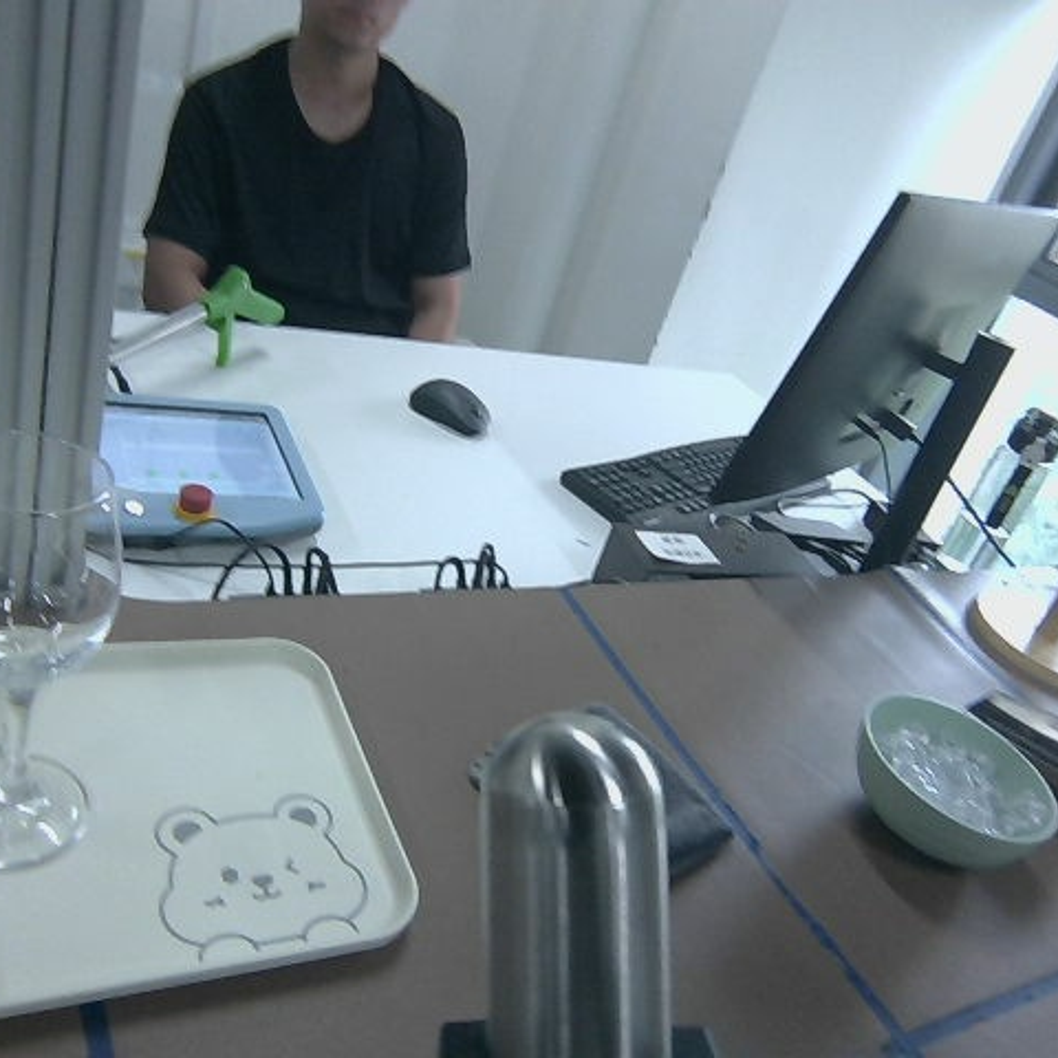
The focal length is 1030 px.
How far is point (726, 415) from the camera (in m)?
1.605
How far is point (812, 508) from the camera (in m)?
1.369
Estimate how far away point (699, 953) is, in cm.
56.5
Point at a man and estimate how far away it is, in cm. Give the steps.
Position in the image: (314, 175)
Opposite edges: (168, 143), (466, 175)
Size in pixels = sqrt((466 - 168)**2 + (175 - 143)**2) = 300 px
True size ~ 45.8 cm
Depth = focal length * true size / size in pixels = 1030 * 45.8 / 300 = 157.2 cm
